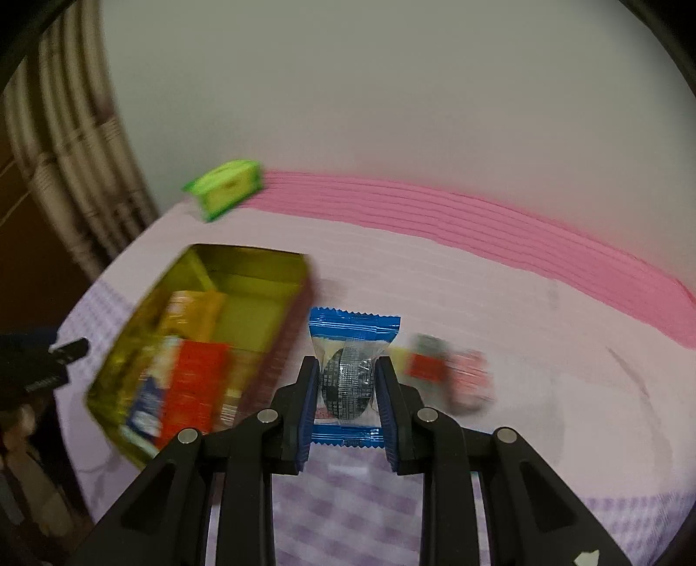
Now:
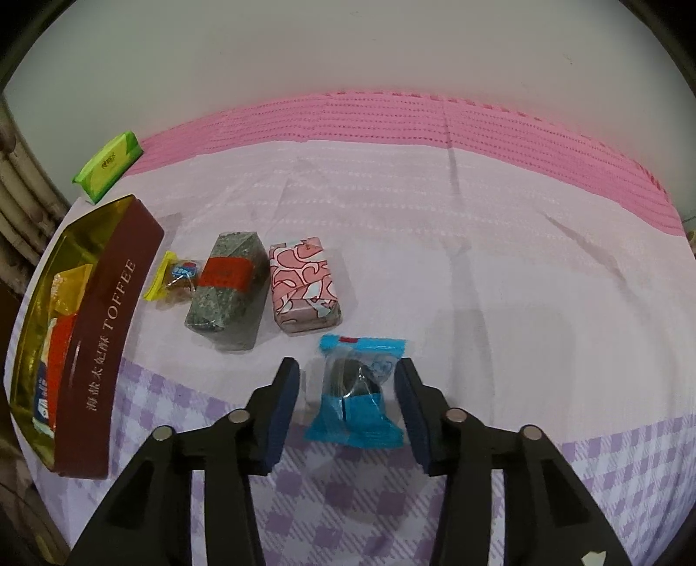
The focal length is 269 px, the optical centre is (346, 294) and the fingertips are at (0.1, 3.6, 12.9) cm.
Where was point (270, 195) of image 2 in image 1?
[424, 295]
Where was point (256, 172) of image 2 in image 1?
[408, 266]
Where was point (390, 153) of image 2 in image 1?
[510, 277]
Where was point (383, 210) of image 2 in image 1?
[506, 331]
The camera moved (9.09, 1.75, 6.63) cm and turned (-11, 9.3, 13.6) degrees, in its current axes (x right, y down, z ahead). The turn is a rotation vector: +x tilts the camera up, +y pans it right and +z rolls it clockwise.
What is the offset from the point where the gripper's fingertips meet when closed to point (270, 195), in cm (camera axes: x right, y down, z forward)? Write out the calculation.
In image 1: (424, 295)
Lens distortion: too large to triangulate
Depth ≈ 20.3 cm
Right of the camera ≈ -6.3 cm
Down from the camera ≈ -8.2 cm
Offset = (right, down, depth) - fingertips = (-6.3, -8.2, 20.3) - (0.1, 3.6, 12.9) = (-6.4, -11.8, 7.4) cm
Would the fingertips close on that exact spot? no
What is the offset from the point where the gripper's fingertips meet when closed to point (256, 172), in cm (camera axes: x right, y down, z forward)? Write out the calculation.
In image 1: (408, 266)
Lens distortion: too large to triangulate
Depth ≈ 22.3 cm
Right of the camera ≈ -8.5 cm
Down from the camera ≈ -11.5 cm
Offset = (right, down, depth) - fingertips = (-8.5, -11.5, 22.3) - (0.1, 3.6, 12.9) = (-8.6, -15.1, 9.4) cm
Would the fingertips close on that exact spot? no
